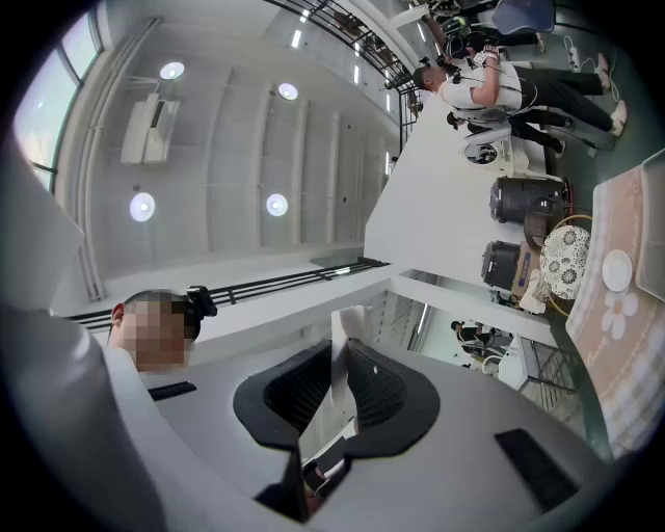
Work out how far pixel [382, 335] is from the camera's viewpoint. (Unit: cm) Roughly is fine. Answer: 313 centimeters
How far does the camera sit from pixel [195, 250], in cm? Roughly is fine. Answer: 295 centimeters
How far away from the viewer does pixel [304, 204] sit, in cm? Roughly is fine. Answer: 459 centimeters
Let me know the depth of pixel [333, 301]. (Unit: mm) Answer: 1578 millimeters
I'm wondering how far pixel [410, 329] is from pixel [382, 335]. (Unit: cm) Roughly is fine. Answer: 174 centimeters
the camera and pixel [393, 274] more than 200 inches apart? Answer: No
